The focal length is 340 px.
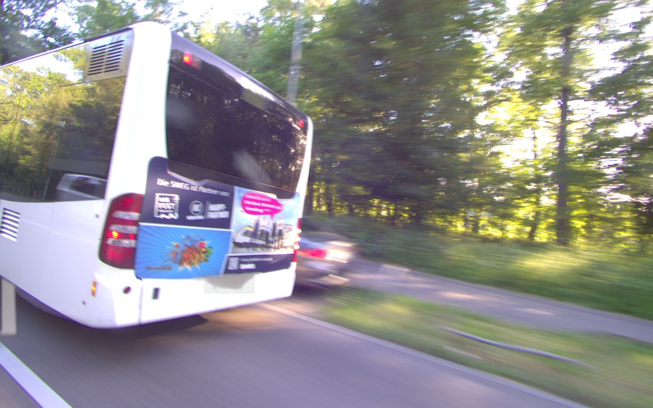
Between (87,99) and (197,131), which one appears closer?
(197,131)

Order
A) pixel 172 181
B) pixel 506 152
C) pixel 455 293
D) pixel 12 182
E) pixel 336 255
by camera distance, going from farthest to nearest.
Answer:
pixel 506 152 → pixel 455 293 → pixel 336 255 → pixel 12 182 → pixel 172 181

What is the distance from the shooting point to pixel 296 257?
3.66 m

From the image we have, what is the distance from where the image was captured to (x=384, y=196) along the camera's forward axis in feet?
34.8

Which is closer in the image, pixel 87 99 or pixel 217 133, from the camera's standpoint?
pixel 217 133

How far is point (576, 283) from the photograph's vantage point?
26.2ft

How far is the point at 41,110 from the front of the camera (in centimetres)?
354

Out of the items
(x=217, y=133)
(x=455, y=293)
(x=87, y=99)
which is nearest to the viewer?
(x=217, y=133)

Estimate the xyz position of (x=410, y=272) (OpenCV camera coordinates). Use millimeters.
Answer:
(2238, 1539, 9069)

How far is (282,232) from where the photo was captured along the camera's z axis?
340 cm

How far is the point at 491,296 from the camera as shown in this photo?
7446 millimetres

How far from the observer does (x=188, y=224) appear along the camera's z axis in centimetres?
243

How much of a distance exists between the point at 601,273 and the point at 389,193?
5.20 meters

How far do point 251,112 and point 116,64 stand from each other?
114cm

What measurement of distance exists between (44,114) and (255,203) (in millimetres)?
2563

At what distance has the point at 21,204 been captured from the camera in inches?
137

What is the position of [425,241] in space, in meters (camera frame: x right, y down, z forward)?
(2.88, 0.80, 9.93)

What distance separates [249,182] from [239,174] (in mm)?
147

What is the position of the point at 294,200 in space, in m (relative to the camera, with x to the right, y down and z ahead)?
(-0.35, -0.12, 3.53)

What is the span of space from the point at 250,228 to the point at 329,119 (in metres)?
1.73

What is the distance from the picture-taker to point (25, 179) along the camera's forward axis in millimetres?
3555

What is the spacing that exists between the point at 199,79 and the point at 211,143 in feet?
1.45

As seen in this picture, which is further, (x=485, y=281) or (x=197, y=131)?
(x=485, y=281)
